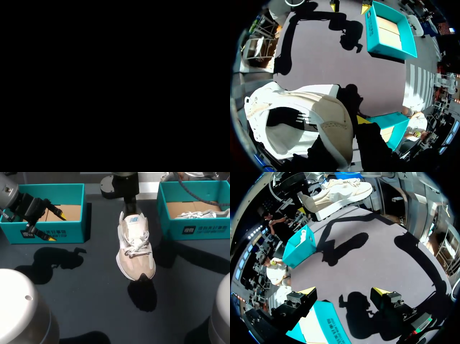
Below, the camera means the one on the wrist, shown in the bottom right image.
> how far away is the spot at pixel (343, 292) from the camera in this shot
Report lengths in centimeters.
33.4
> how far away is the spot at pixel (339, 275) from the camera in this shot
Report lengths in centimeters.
39.3
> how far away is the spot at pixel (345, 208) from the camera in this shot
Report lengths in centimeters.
92.1
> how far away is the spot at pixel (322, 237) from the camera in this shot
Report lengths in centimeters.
66.4
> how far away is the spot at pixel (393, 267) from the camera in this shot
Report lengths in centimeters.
30.6
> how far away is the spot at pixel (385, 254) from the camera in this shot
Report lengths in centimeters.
35.6
